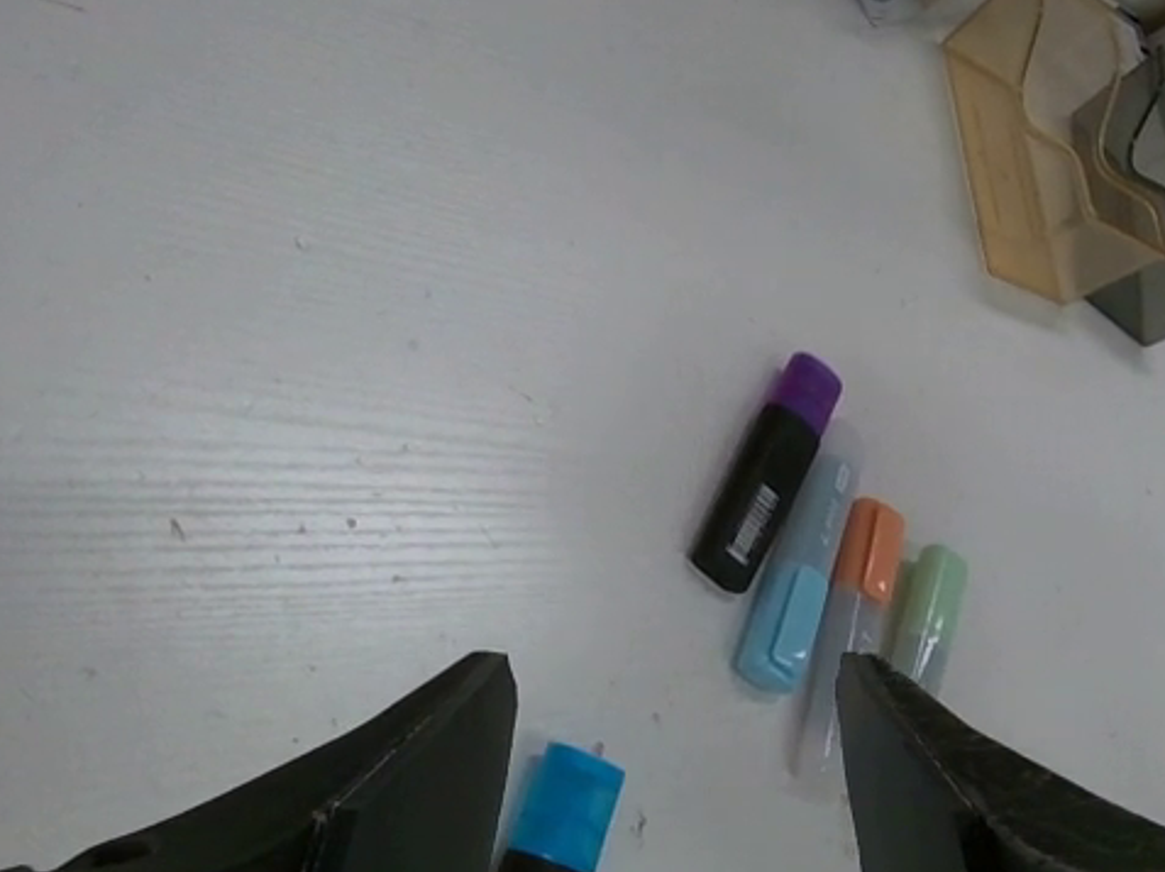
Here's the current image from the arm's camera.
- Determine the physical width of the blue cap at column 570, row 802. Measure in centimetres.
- 2.4 centimetres
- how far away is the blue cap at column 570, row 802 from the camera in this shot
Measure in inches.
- 10.4 inches
